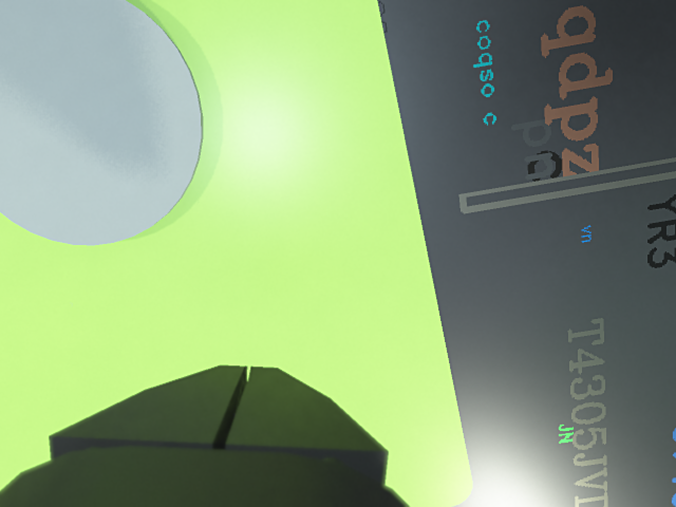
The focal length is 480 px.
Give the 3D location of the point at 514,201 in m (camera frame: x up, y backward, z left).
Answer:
(0.019, -0.180, -0.063)

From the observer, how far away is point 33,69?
150 millimetres

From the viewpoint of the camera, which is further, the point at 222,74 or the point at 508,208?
the point at 508,208

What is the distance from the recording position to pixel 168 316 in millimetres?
178

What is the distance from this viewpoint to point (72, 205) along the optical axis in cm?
16.1

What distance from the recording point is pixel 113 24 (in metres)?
0.149

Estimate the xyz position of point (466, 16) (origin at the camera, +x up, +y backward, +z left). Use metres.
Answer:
(0.078, -0.163, -0.042)

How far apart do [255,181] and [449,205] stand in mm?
70

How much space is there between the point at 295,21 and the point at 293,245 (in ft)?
0.248

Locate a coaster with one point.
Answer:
(74, 117)

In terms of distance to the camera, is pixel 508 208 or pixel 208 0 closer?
pixel 208 0

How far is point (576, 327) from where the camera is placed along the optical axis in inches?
7.63

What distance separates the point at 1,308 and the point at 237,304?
89 millimetres

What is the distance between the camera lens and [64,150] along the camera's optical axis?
0.157 m

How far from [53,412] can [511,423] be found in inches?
7.25

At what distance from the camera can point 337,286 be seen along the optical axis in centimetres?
18.1

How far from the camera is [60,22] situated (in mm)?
148
